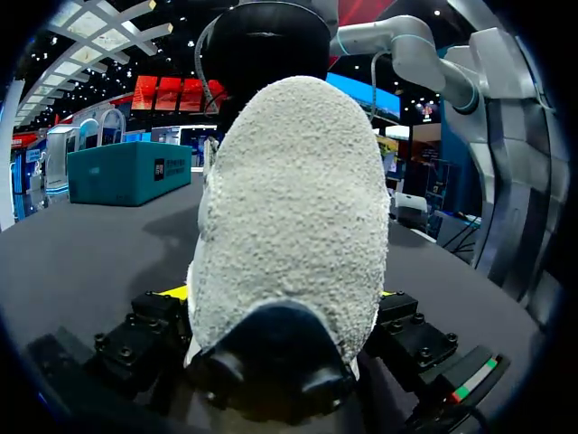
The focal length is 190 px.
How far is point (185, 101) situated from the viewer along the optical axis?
394.1 centimetres

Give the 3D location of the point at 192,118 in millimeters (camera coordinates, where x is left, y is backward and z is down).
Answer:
(2461, -4302, -2657)

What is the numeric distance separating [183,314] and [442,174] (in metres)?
2.554

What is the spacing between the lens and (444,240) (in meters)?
0.814

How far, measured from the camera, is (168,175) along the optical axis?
46.1cm

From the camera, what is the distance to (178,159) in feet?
1.685

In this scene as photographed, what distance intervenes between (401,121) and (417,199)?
3.343m

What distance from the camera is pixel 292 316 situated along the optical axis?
0.047 meters

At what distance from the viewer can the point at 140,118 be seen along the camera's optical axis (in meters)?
3.727

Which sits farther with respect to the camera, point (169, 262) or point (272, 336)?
point (169, 262)

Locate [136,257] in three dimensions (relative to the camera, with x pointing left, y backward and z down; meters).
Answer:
(0.160, -0.161, 0.045)

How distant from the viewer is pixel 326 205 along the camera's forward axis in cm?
5.3

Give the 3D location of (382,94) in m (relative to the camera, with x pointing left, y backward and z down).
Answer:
(-2.334, -3.376, -2.869)

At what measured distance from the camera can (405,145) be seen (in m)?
3.569

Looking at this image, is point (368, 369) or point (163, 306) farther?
point (368, 369)

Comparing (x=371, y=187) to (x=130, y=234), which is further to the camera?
(x=130, y=234)

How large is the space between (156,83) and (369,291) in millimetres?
6133

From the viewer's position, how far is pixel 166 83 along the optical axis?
11.637 feet

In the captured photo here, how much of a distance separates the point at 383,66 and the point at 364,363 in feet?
15.077

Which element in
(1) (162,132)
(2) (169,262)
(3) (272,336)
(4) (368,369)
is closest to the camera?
(3) (272,336)

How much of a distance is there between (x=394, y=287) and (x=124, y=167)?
49.9 cm

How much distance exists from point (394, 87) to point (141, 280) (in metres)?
5.158

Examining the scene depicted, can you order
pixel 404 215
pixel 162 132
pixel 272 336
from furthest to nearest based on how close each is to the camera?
pixel 162 132 → pixel 404 215 → pixel 272 336
